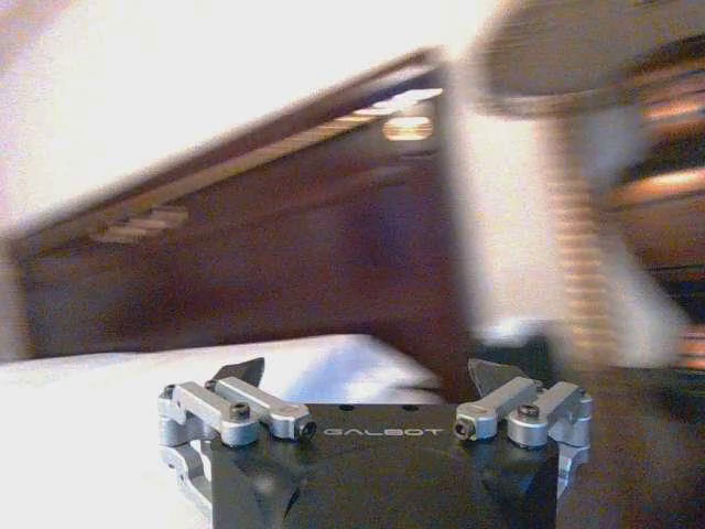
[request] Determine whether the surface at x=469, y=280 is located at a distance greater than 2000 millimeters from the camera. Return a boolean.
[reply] False
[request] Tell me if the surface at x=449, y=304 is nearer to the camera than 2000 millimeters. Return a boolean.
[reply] True
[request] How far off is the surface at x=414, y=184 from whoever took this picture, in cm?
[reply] 108.1 centimeters
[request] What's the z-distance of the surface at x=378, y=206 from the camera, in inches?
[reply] 44.1 inches
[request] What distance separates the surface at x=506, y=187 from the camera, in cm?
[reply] 104.2 centimeters
